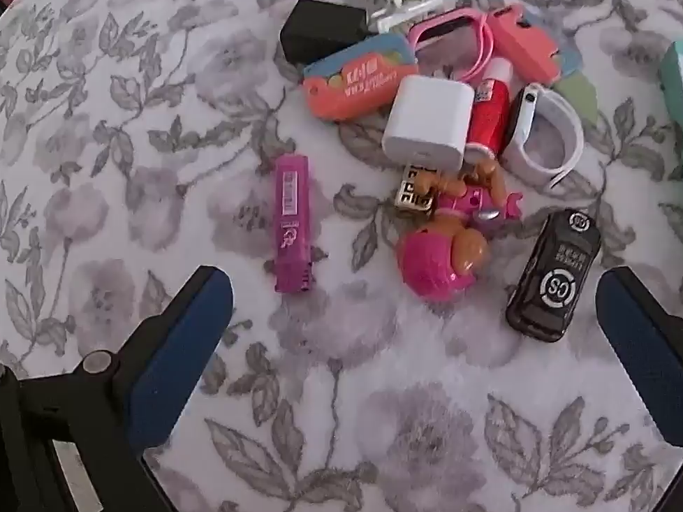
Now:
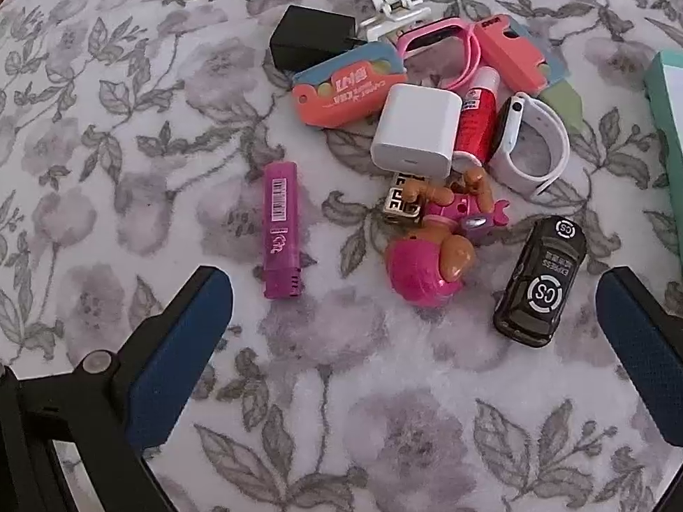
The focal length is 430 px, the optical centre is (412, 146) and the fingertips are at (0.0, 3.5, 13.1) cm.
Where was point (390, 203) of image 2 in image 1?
[402, 196]
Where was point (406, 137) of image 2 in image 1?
[418, 130]
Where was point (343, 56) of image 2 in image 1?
[354, 48]
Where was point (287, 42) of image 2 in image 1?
[298, 34]
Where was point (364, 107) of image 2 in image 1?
[376, 99]
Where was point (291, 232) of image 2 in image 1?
[302, 226]
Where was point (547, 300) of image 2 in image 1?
[560, 294]
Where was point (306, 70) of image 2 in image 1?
[317, 63]
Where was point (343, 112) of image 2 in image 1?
[355, 104]
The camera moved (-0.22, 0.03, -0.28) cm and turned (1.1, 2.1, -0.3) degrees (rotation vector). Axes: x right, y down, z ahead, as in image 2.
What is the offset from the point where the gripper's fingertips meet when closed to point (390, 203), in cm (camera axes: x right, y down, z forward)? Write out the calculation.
Same point in image 1: (402, 196)
Lens distortion: small
Without the rotation = (402, 196) rotated by (-1.1, -2.1, 0.3) degrees = (386, 204)
Parallax in x = 386 − 390 = -4 px, too small to triangulate
Estimated depth ≈ 23.1 cm
Right of the camera = (x − centre x) × depth / focal length = (390 − 412) × 23.1 / 430 = -1.2 cm
Down from the camera = (y − centre y) × depth / focal length = (203 − 146) × 23.1 / 430 = 3.1 cm
Offset = (right, down, depth) − fingertips = (-1.2, 3.1, 23.1) − (0.0, 3.5, 13.1) = (-1.2, -0.4, 10.0) cm
Is that point where the fingertips would close? no
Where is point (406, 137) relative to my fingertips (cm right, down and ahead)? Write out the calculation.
Same point in image 1: (418, 130)
Lens distortion: small
Without the rotation = (418, 130) rotated by (-1.1, -2.1, 0.3) degrees = (402, 138)
Parallax in x = 402 − 406 = -4 px, too small to triangulate
Estimated depth ≈ 22.1 cm
Right of the camera = (x − centre x) × depth / focal length = (406 − 412) × 22.1 / 430 = -0.3 cm
Down from the camera = (y − centre y) × depth / focal length = (137 − 146) × 22.1 / 430 = -0.5 cm
Offset = (right, down, depth) − fingertips = (-0.3, -0.5, 22.1) − (0.0, 3.5, 13.1) = (-0.3, -4.0, 9.0) cm
Is that point where the fingertips would close? no
